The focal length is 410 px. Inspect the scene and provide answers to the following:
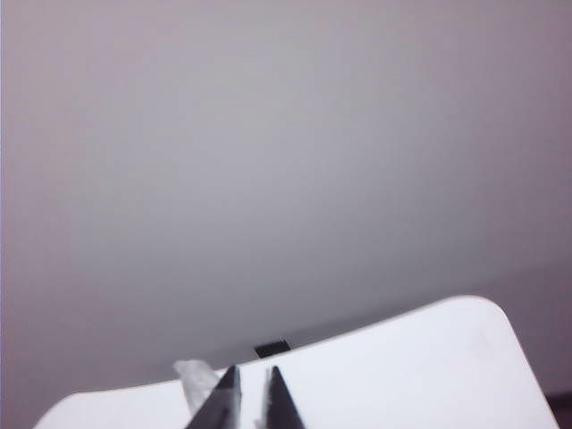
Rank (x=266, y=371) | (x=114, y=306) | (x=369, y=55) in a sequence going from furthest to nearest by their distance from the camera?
1. (x=114, y=306)
2. (x=369, y=55)
3. (x=266, y=371)

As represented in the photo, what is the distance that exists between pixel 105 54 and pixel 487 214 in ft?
2.55

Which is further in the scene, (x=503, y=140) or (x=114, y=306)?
(x=114, y=306)

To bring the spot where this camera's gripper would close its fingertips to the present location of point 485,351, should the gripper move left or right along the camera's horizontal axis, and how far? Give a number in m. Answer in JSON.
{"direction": "right", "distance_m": 0.217}

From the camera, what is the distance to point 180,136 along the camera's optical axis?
31.09 inches

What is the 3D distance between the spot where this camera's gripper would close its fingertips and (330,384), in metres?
0.43

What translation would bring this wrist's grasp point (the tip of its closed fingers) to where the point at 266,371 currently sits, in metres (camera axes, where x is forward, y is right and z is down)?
(0.460, -0.024, 0.178)

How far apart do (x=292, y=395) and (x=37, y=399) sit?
1.20m

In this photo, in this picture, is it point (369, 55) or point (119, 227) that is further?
point (119, 227)

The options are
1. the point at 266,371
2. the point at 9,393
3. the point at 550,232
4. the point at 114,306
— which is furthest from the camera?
the point at 9,393

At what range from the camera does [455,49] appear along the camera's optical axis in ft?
2.18

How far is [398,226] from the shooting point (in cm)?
84.1

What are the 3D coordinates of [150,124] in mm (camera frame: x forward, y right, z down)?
(784, -270, -170)

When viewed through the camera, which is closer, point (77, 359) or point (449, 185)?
point (449, 185)

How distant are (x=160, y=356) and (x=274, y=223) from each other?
0.56 m

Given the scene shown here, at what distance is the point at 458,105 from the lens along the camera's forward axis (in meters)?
0.71

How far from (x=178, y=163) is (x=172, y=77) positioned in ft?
0.55

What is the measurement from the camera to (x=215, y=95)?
0.74 meters

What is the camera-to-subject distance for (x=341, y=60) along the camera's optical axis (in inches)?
27.21

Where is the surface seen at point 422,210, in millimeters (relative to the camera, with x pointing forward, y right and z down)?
(817, 263, -5)

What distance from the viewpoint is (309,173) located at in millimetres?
801

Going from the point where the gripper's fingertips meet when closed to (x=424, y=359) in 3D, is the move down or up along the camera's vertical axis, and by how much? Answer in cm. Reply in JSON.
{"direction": "down", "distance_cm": 12.9}

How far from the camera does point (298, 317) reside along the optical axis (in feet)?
3.29

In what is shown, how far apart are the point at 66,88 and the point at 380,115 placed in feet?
1.91

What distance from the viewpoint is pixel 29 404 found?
132.1 centimetres

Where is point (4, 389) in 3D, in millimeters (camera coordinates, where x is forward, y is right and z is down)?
(1293, -916, 563)

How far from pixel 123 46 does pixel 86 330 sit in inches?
30.13
